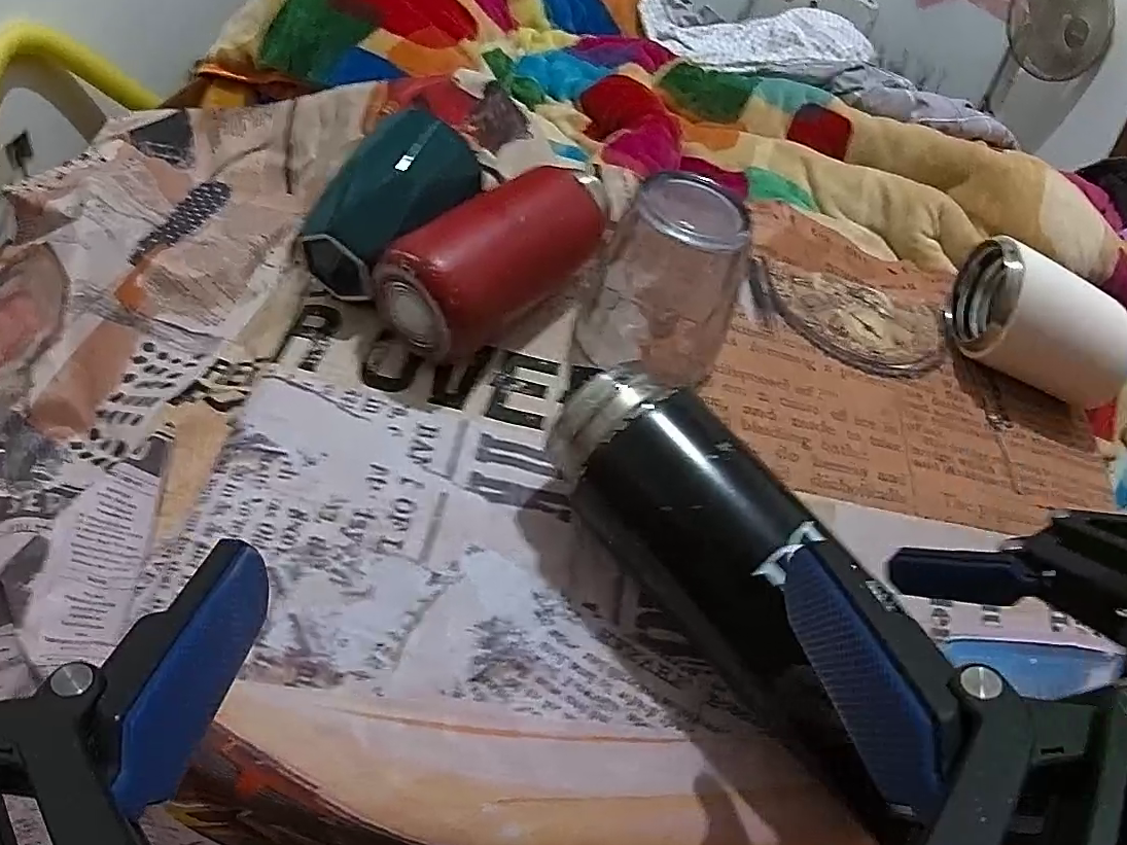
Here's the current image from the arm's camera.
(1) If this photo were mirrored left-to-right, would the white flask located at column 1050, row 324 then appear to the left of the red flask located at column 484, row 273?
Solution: yes
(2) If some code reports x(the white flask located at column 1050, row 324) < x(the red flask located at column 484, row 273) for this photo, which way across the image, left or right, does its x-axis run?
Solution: left
